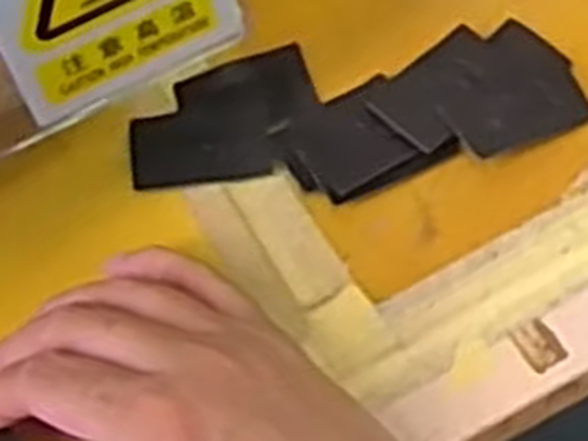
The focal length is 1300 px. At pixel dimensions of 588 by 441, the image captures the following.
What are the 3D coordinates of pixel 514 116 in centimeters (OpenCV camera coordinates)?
(8.6, -4.0, 50.1)

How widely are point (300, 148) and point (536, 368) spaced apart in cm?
12.8

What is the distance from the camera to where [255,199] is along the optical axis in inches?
19.71

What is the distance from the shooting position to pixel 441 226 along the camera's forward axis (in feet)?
1.587

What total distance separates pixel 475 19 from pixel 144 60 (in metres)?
0.147

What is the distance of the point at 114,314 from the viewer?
0.428 meters

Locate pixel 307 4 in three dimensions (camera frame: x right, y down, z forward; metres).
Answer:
(0.006, -0.090, 0.544)

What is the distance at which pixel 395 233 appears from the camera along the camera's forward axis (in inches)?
19.04

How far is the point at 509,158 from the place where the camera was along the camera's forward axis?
492 mm

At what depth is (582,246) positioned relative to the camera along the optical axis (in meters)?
0.473

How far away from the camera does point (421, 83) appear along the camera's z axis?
0.513 metres

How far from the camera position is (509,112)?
0.502m

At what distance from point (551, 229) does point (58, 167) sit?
0.634 feet

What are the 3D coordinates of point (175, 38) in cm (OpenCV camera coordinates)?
(-4.1, -6.3, 45.4)

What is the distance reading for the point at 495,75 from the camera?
0.513m

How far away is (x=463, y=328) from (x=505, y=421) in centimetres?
3.7
